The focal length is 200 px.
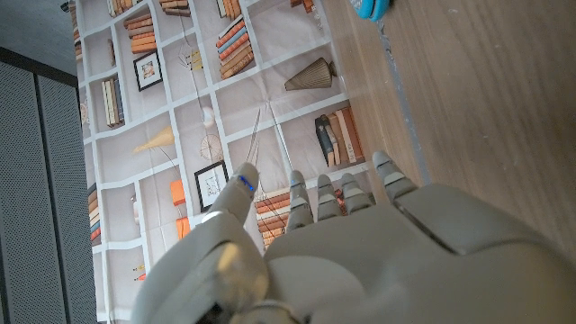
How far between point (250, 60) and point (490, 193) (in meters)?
0.567

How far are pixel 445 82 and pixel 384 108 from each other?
14.0 cm

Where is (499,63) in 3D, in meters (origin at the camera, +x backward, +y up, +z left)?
(-0.116, 0.055, -0.125)

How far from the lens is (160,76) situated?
0.631 meters

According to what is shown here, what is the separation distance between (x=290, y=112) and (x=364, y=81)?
8.40 inches

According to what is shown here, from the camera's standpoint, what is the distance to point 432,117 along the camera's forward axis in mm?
190

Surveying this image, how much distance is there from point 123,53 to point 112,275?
2.152 ft

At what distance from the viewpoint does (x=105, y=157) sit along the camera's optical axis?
649mm

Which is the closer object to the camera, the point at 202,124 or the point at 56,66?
the point at 202,124

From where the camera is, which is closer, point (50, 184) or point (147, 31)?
point (147, 31)

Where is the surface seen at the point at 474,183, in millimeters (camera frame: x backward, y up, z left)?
(-158, -12, -151)

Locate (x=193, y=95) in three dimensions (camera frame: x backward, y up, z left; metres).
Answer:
(-0.595, 0.195, 0.266)

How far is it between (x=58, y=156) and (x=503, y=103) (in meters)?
1.803

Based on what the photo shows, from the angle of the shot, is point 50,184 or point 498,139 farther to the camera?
point 50,184

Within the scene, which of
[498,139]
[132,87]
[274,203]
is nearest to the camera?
[498,139]

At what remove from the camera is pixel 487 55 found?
12.1 centimetres

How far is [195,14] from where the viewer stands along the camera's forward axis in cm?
62.7

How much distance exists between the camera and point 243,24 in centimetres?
58.3

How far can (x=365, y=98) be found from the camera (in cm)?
37.4

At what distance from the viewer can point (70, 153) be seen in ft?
4.064

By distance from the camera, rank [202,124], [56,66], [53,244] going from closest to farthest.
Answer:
[202,124] < [53,244] < [56,66]

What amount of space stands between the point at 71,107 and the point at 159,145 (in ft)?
3.892

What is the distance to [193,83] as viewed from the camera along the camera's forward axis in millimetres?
600
